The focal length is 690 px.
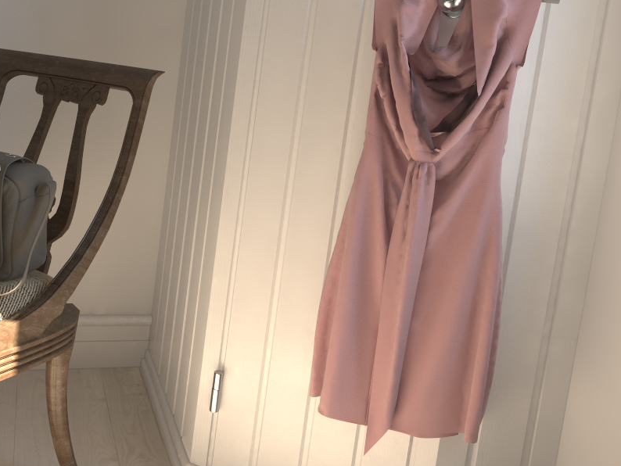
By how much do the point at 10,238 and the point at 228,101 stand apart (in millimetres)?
509

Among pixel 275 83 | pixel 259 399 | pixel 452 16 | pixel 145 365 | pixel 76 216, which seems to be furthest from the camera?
pixel 145 365

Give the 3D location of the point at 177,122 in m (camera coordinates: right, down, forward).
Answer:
(-0.38, -0.31, 1.91)

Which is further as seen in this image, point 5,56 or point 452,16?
point 5,56

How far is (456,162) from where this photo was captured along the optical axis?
1.22 m

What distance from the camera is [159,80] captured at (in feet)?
6.30

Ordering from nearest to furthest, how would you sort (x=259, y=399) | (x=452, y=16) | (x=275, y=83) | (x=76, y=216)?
(x=452, y=16)
(x=275, y=83)
(x=259, y=399)
(x=76, y=216)

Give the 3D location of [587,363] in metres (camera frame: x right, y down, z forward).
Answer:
(0.53, 0.25, 1.39)

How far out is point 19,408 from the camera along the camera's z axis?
179 centimetres

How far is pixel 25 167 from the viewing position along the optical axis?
123 centimetres

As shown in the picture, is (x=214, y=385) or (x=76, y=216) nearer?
(x=214, y=385)

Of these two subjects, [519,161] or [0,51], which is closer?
[519,161]

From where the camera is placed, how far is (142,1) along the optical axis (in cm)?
185

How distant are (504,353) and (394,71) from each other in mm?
575

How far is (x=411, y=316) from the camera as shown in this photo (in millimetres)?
1278

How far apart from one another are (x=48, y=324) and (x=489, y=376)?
2.61 ft

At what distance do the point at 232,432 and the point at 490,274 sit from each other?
656 millimetres

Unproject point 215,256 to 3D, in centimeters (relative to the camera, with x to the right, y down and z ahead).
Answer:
(-20, 5, 147)

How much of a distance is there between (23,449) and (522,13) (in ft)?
4.63

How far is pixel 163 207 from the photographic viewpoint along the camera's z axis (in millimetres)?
2017

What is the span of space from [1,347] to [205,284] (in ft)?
1.58

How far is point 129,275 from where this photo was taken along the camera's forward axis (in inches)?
80.2

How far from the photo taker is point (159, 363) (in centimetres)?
194
